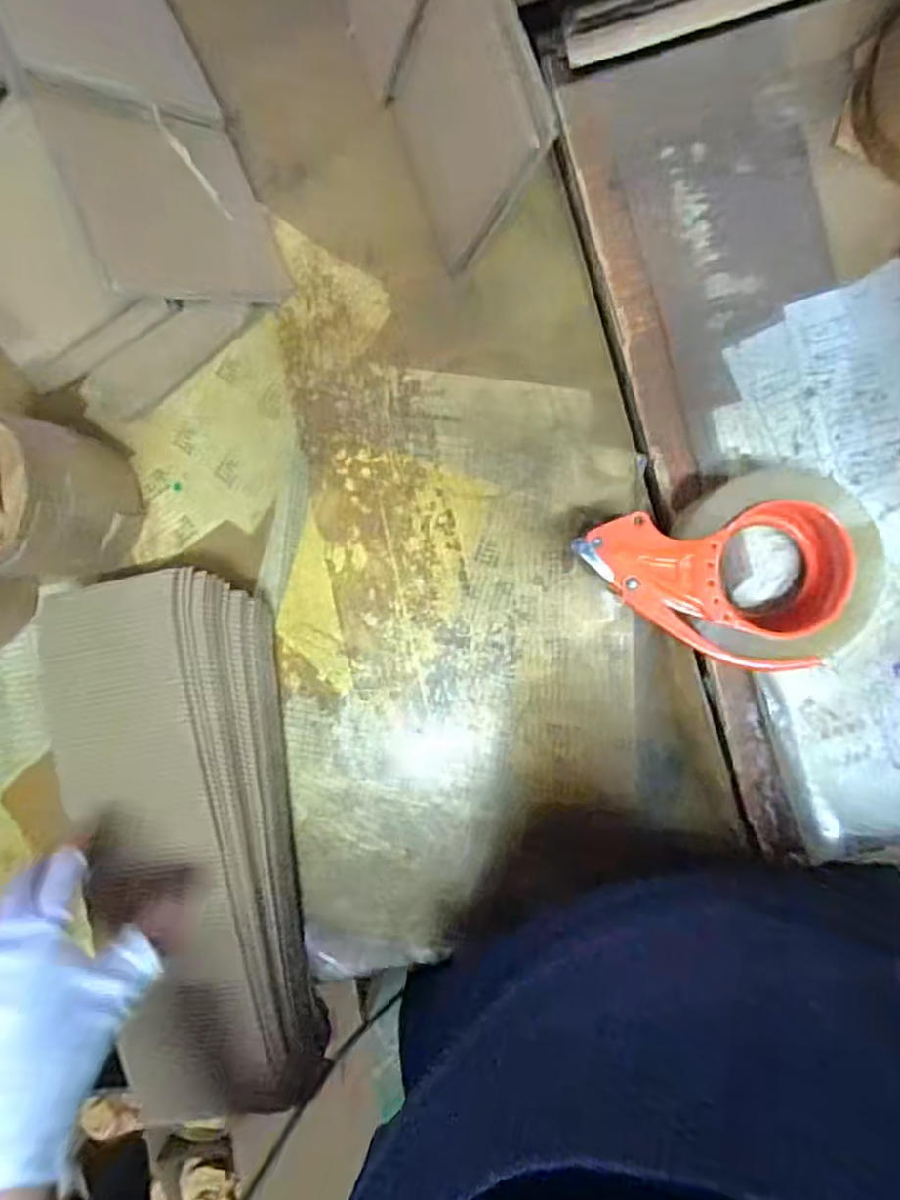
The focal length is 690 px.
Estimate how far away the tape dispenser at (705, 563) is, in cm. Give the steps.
Edges: (574, 549), (882, 549)
Physical size ≈ 19.0 cm
Apparent size = 882 - 574 = 308 px
Depth = focal length * physical size / apparent size = 690 * 19.0 / 308 = 42.6 cm
